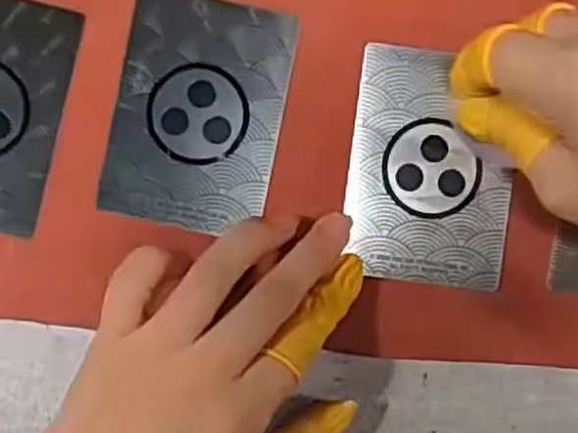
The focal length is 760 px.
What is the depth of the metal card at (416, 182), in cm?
28.9
